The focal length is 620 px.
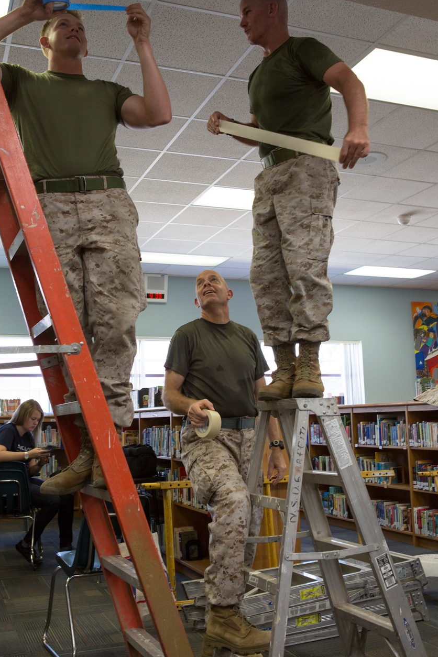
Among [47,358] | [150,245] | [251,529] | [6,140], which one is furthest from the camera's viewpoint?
[150,245]

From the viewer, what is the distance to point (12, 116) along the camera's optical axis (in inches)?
70.4

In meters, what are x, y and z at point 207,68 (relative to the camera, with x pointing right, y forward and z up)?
(-0.07, 3.99, 1.69)

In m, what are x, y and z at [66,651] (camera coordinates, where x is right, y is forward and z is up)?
(-0.70, 2.88, -1.47)

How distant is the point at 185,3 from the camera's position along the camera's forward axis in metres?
3.35

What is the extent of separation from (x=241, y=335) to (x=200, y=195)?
339 cm

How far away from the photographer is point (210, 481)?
245 centimetres

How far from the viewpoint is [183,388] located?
3.02 m

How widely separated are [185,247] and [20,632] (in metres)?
5.57

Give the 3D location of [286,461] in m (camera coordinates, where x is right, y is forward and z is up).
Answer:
(0.41, 3.79, -0.80)

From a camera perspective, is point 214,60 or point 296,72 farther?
point 214,60

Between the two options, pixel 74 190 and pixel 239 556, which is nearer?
pixel 74 190

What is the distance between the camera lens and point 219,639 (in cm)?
211

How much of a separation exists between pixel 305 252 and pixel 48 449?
3740mm

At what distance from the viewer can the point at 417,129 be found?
4.85 m

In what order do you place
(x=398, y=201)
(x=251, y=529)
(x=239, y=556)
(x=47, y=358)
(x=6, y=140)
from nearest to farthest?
(x=6, y=140) → (x=47, y=358) → (x=239, y=556) → (x=251, y=529) → (x=398, y=201)

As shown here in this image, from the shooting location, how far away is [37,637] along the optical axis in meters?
3.10

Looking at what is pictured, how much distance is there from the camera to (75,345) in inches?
56.4

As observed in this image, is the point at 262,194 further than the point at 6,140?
Yes

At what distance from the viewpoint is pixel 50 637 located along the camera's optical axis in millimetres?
3074

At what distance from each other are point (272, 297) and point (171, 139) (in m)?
3.33

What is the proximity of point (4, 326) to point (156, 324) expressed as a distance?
2.15 metres

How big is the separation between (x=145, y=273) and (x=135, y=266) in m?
7.61
